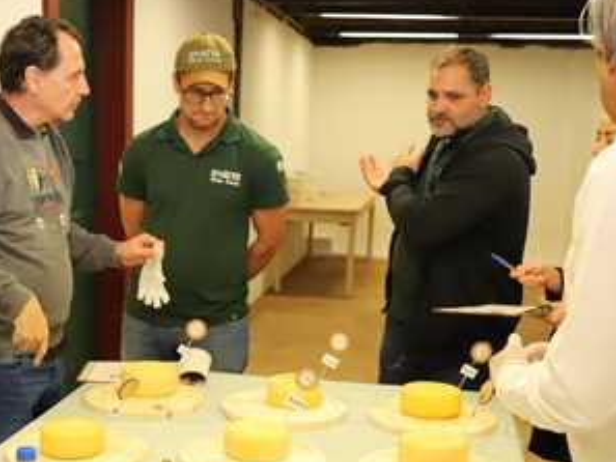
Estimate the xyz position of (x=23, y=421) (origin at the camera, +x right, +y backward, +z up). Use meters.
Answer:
(-0.69, -2.26, -0.46)

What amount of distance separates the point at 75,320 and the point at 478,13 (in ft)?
15.7

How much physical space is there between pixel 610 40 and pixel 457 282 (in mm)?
1377

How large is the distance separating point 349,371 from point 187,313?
9.45ft

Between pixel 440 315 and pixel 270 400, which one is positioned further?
pixel 440 315

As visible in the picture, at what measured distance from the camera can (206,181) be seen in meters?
2.94

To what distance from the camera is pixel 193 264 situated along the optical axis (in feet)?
9.49

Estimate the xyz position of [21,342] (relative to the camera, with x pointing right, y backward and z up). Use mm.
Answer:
(-619, -2039, -240)

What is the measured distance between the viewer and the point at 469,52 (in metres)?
2.86

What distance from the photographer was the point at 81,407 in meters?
2.10

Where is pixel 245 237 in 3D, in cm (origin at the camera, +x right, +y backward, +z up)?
(-19, -298, -2)

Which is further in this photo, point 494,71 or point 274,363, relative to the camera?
point 494,71

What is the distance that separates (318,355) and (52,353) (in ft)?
12.3

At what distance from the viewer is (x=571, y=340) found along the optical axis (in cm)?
141

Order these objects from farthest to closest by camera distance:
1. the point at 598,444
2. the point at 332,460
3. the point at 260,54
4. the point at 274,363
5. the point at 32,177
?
the point at 260,54, the point at 274,363, the point at 32,177, the point at 332,460, the point at 598,444

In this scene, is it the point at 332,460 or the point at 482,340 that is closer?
the point at 332,460

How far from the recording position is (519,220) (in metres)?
2.82

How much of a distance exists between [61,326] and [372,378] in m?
3.33

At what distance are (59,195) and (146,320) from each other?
0.61 metres

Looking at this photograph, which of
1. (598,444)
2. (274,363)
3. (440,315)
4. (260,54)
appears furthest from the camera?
(260,54)

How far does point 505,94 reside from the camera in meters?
10.3

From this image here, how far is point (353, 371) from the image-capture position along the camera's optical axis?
5672mm

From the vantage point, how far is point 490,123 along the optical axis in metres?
2.83
